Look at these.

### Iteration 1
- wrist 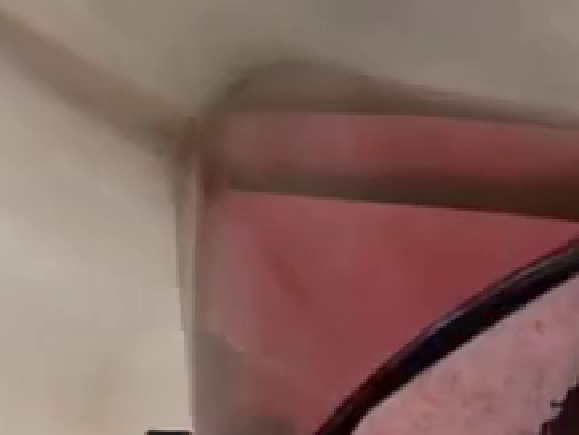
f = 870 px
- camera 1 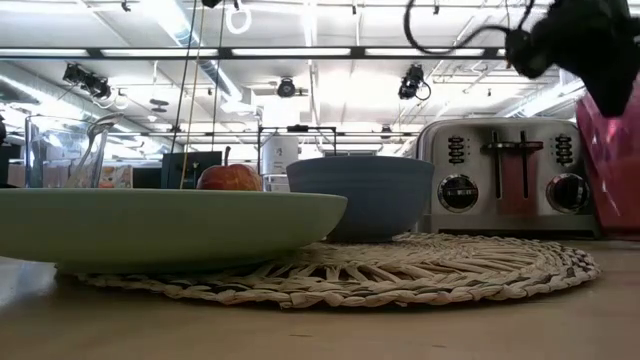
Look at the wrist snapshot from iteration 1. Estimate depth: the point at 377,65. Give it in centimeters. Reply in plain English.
That's 23.6 centimetres.


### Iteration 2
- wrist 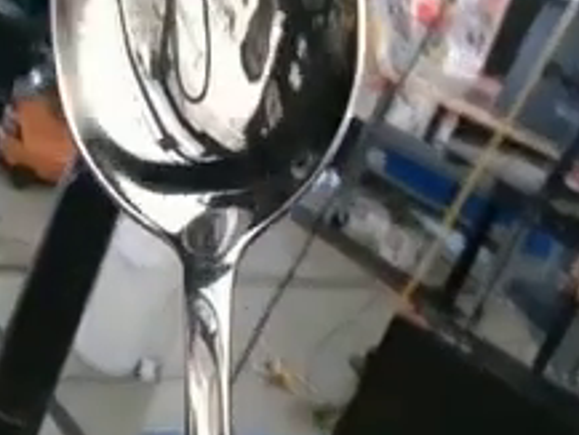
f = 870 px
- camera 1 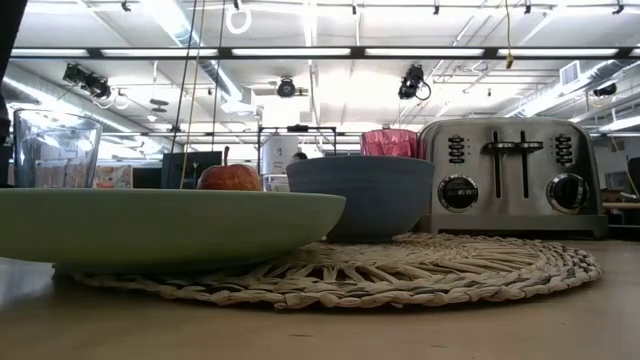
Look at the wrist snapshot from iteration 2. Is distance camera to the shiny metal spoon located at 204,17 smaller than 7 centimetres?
No.

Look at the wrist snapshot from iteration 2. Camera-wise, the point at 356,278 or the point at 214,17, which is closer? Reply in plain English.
The point at 214,17 is closer.

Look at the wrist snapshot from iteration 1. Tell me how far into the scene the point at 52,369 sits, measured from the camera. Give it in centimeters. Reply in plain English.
It's roughly 24.7 centimetres from the lens.

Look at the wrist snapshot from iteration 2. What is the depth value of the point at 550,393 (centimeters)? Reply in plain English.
Roughly 247.5 centimetres from the viewpoint.

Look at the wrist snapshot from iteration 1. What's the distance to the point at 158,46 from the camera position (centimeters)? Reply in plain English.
Roughly 22.3 centimetres from the viewpoint.

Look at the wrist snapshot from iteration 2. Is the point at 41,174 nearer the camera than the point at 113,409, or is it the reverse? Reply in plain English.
The point at 113,409.

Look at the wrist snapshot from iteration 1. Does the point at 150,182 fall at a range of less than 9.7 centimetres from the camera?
No.

